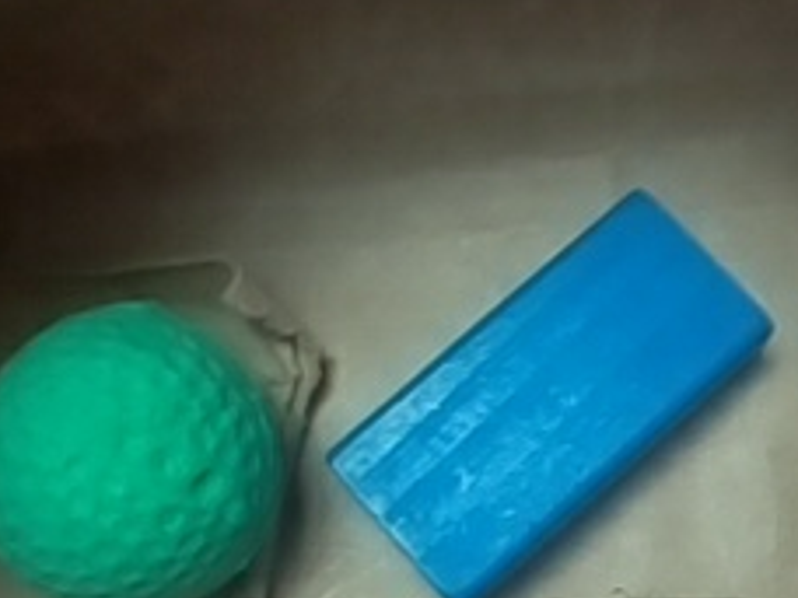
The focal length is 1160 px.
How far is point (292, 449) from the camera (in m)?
0.176
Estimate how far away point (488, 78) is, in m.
0.183
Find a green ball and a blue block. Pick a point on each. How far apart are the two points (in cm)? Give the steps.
Green ball: at (120, 452), depth ≈ 14.0 cm
Blue block: at (523, 421), depth ≈ 16.6 cm
Offset in the image plane ≈ 4.9 cm
Depth offset = 16.6 − 14.0 = 2.6 cm
Total distance = √(offset in the image plane² + depth offset²) = √(4.9² + 2.6²) = 5.5 cm
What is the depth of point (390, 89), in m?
0.183
